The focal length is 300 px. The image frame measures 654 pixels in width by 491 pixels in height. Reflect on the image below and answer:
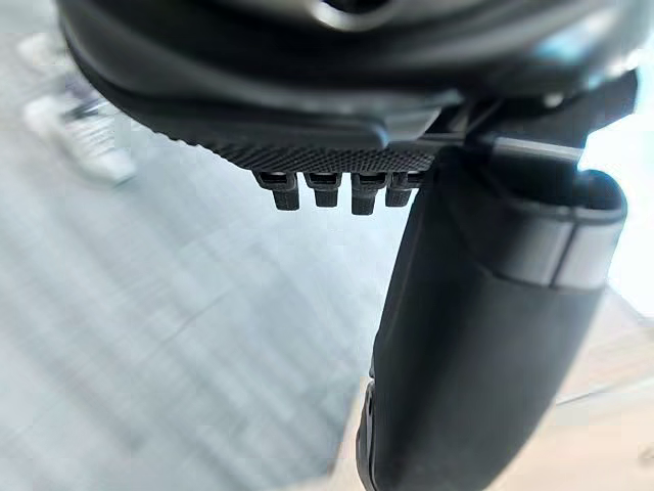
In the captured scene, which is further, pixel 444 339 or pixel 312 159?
pixel 312 159

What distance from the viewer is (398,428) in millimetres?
61

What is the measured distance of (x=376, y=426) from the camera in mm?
67

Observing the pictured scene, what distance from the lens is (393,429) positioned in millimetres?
62

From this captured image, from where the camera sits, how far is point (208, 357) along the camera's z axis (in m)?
0.702

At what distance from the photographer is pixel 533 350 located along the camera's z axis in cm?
4.9

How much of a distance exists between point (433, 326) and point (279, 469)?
818 millimetres

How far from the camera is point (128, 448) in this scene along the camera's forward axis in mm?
525

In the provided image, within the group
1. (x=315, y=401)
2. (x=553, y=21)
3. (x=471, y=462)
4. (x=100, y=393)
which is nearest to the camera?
(x=553, y=21)

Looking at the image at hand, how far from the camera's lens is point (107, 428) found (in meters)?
0.518

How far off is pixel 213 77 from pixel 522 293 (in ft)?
0.182

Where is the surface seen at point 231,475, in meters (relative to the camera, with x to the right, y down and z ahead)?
(-0.223, 0.439, 0.622)

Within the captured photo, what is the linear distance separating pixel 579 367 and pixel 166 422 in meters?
0.810

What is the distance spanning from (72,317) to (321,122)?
2.323 ft

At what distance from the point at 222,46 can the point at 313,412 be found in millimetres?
924

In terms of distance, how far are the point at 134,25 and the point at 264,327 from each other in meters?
0.878

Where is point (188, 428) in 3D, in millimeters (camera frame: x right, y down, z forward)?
(-303, 334, 606)

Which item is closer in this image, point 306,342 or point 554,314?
point 554,314

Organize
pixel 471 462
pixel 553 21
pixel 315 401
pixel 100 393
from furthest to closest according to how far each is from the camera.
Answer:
pixel 315 401, pixel 100 393, pixel 471 462, pixel 553 21

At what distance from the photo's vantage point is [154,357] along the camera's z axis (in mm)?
618

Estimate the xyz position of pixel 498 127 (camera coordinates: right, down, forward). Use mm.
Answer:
(24, -21, 48)

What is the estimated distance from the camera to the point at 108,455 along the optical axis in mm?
503
